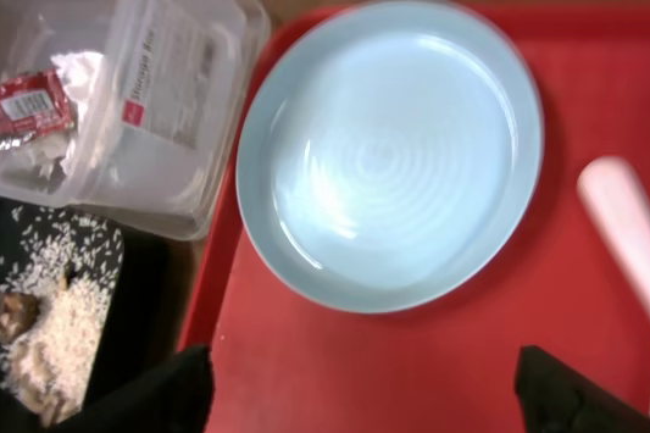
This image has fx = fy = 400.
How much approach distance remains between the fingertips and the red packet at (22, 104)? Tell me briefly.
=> Estimated 25.4 centimetres.
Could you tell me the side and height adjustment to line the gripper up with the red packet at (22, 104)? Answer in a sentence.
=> Move 27.9 centimetres left and 2.4 centimetres up to align with the red packet at (22, 104).
